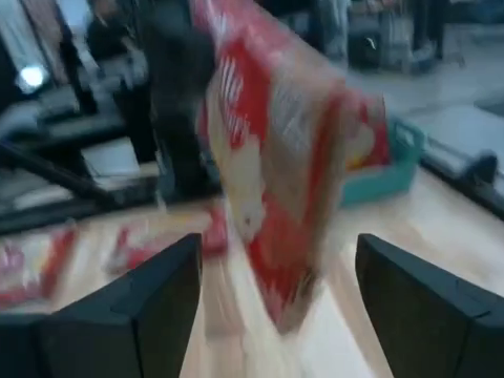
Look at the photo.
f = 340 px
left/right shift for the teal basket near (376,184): Right by 16.1 centimetres
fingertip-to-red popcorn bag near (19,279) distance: 43.0 centimetres
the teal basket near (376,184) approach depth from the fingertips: 34.2 centimetres
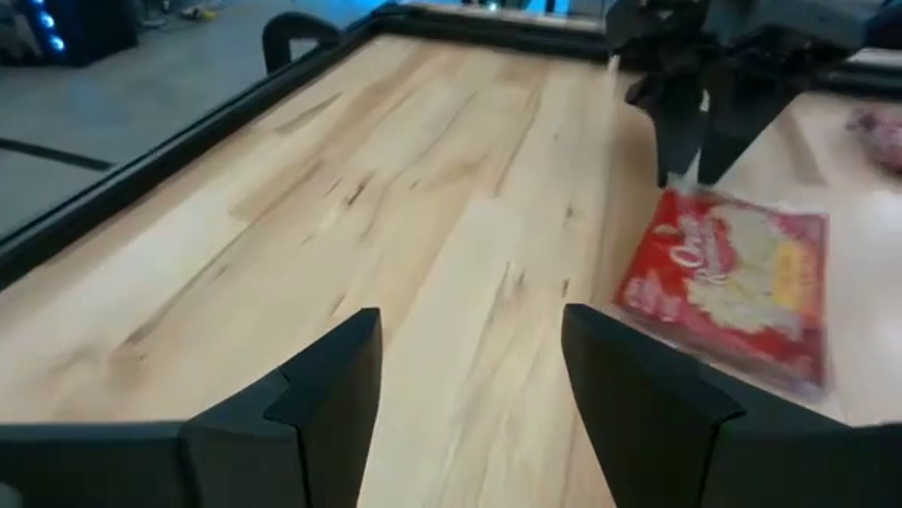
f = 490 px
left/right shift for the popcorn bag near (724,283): Right by 16.7 centimetres
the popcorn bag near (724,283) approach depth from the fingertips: 16.6 centimetres
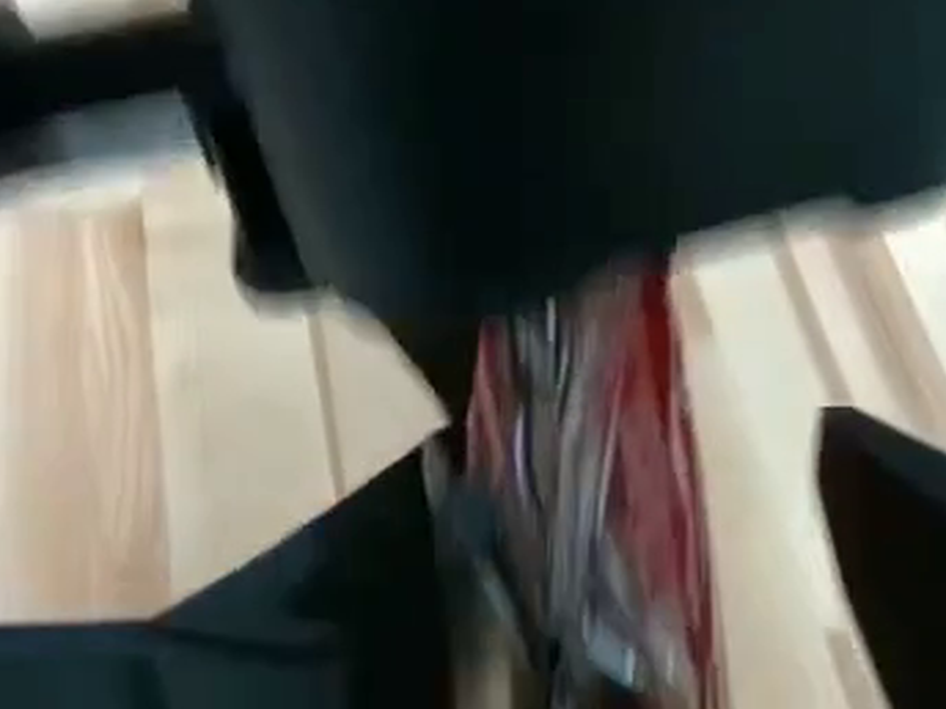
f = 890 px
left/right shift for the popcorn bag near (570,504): Left by 1.1 centimetres
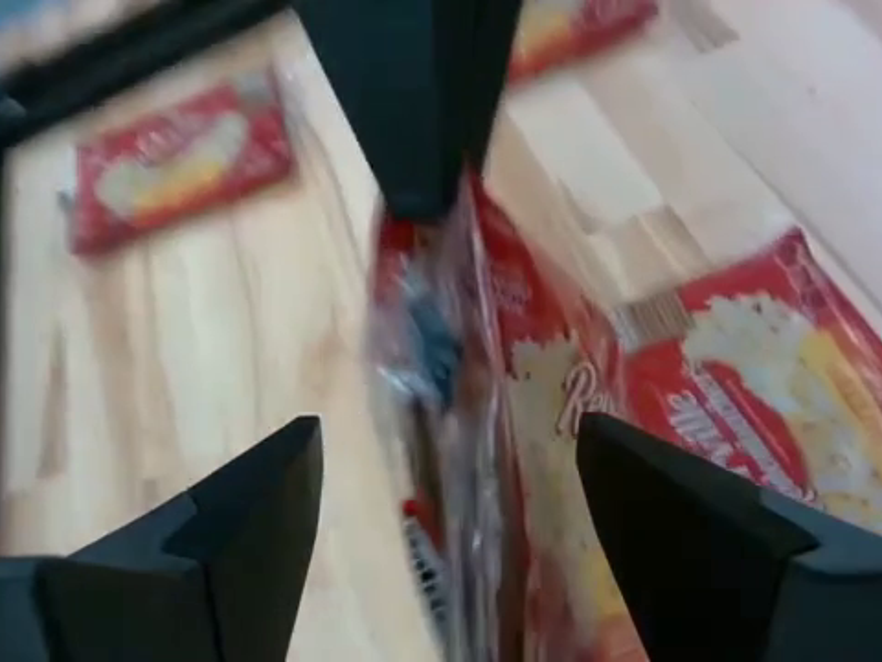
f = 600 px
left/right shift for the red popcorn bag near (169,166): Left by 16.2 centimetres
